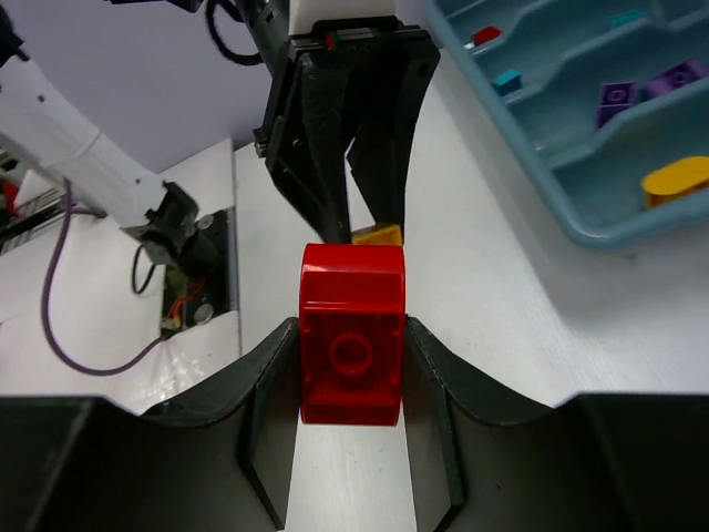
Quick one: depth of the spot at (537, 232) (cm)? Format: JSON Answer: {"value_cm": 47.3}
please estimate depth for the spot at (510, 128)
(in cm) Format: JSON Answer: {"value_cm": 44.5}
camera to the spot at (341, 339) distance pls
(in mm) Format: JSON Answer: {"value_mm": 130}
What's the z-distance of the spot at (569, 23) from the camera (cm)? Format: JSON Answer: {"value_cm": 57.4}
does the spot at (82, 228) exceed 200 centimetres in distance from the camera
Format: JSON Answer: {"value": false}
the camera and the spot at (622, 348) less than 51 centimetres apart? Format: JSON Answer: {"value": true}
